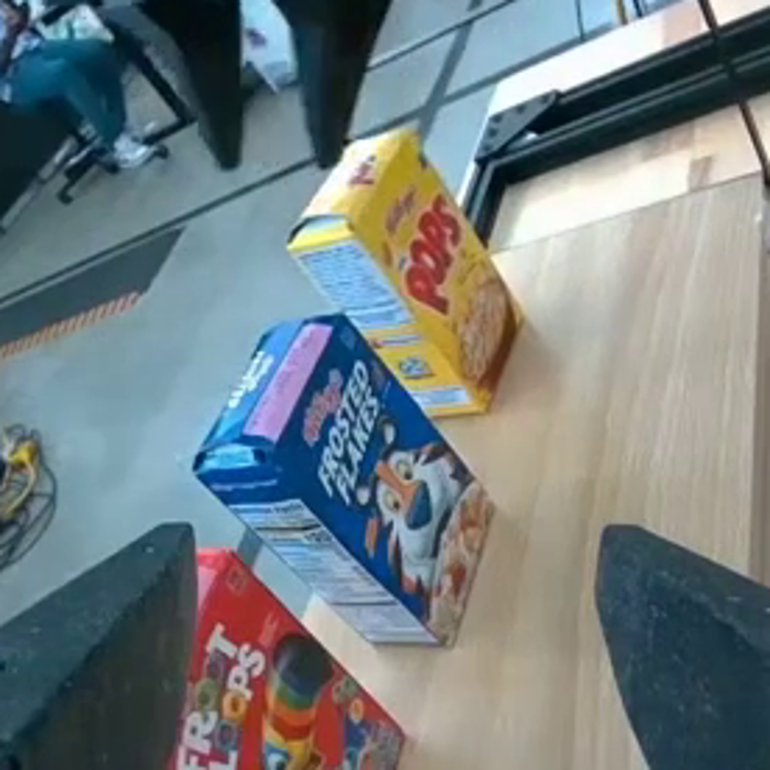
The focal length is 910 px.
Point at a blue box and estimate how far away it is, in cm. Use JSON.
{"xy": [330, 467], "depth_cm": 31.9}
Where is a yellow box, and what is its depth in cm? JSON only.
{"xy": [386, 246], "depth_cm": 39.5}
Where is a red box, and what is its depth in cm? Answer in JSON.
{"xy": [288, 749], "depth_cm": 28.7}
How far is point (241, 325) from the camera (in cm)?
279.5
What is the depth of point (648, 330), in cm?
41.2
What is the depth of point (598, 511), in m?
0.361
